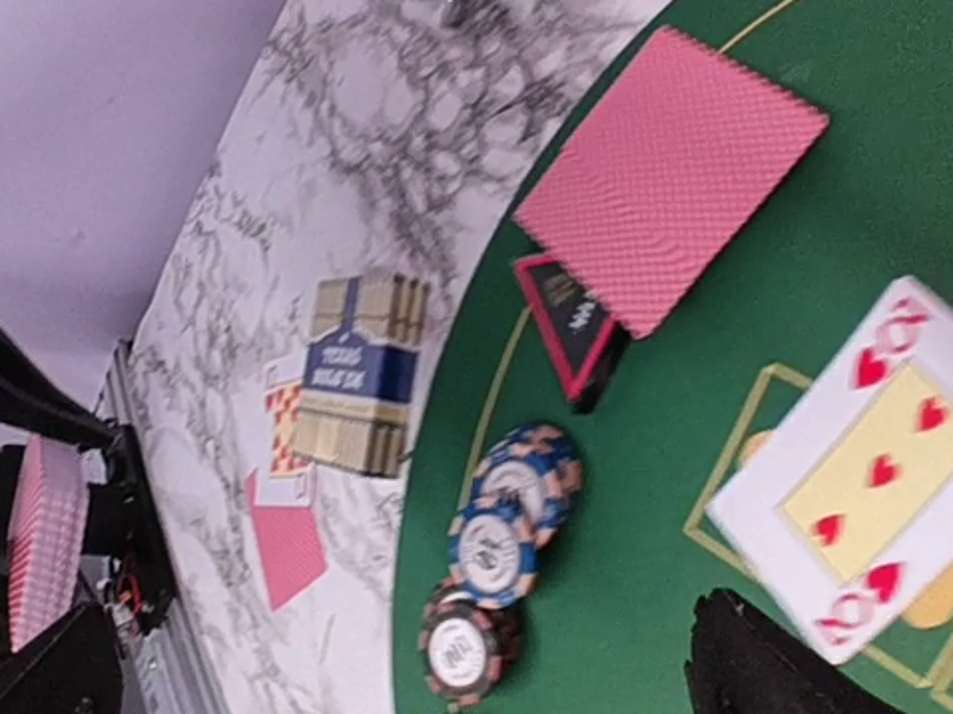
Relative to my fingers, the triangular red-black marker is on my right.
Measured along the approach axis, the fingertips are short of the triangular red-black marker by fourteen centimetres.
